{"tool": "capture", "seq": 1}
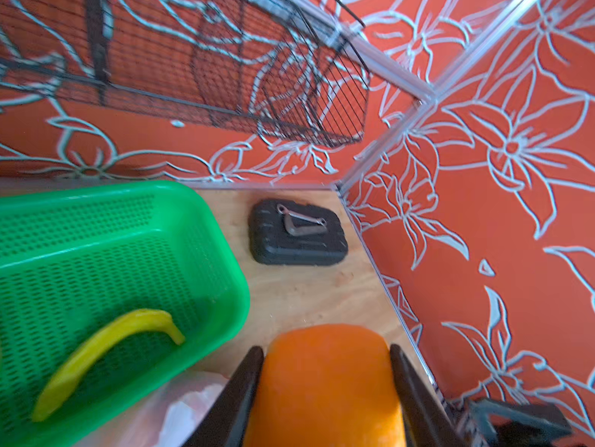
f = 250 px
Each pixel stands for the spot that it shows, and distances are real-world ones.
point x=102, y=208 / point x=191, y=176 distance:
221mm
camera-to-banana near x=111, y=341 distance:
366mm
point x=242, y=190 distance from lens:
660mm
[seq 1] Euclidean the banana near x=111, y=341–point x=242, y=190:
383mm
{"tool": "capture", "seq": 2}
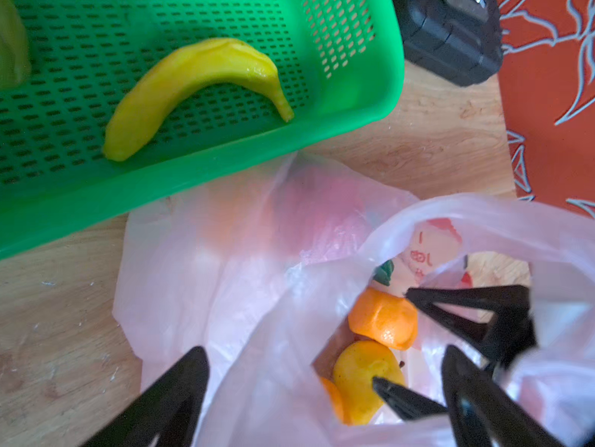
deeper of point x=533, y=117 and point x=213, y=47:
point x=533, y=117
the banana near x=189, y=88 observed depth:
206mm
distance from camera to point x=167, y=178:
138mm
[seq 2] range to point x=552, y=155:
519mm
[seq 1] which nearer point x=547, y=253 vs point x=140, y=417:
point x=140, y=417
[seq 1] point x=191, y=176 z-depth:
606mm
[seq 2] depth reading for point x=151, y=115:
195mm
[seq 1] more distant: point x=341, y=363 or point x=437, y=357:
point x=437, y=357
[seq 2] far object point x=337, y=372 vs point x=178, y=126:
point x=337, y=372
